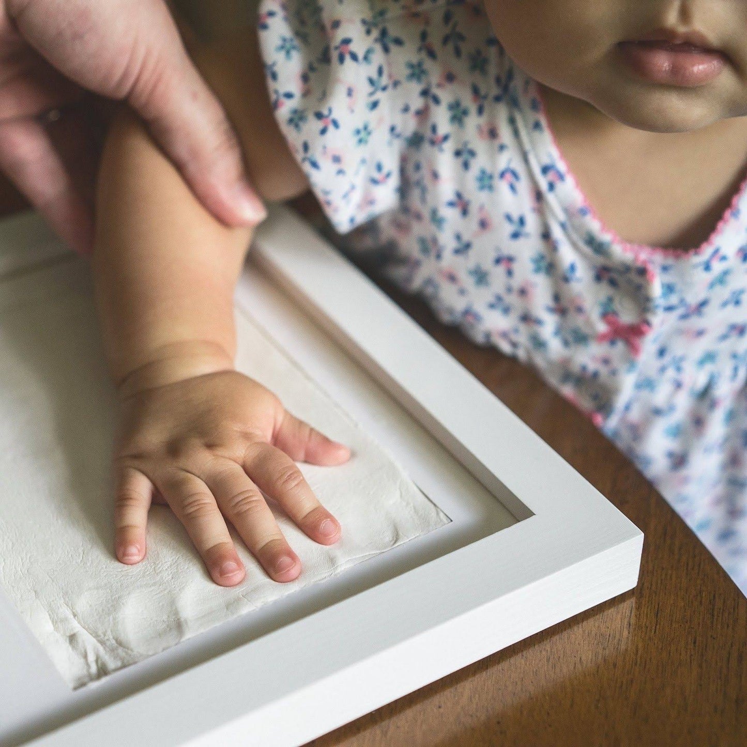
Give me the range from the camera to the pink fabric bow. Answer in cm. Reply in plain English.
Along the camera's viewing axis, the pink fabric bow is 66.3 cm out.
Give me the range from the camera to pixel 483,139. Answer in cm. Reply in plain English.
The distance between the lens and pixel 483,139 is 64.1 cm.
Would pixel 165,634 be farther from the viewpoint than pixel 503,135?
no
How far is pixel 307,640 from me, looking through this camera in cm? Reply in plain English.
From the lens, pixel 307,640 is about 47.3 cm away.
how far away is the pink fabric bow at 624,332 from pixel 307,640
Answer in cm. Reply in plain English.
distance from pixel 307,640 to the pink fabric bow at 624,332 is roughly 26.0 cm
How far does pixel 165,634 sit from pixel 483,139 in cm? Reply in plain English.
A straight line from pixel 483,139 to pixel 165,634 would be 27.9 cm long.
